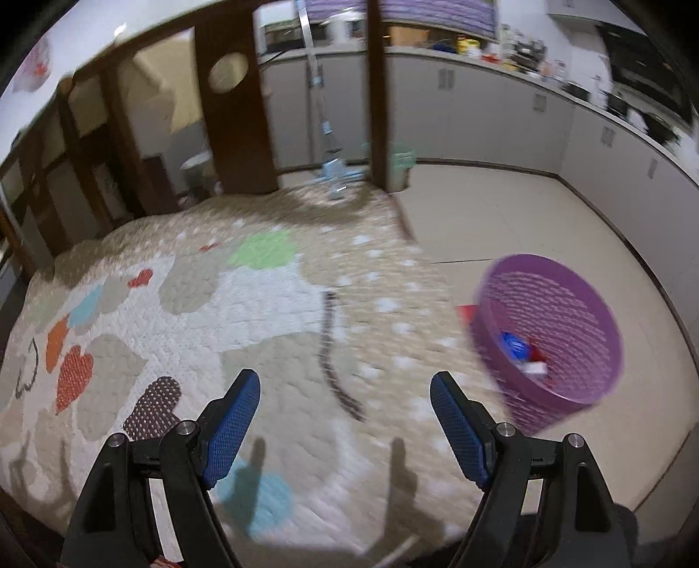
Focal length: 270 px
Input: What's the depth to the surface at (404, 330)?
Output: 21.0cm.
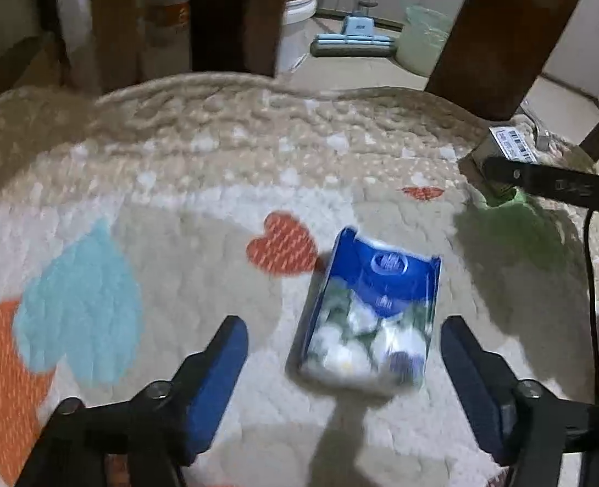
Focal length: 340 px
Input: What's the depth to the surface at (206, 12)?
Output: 19.1cm.
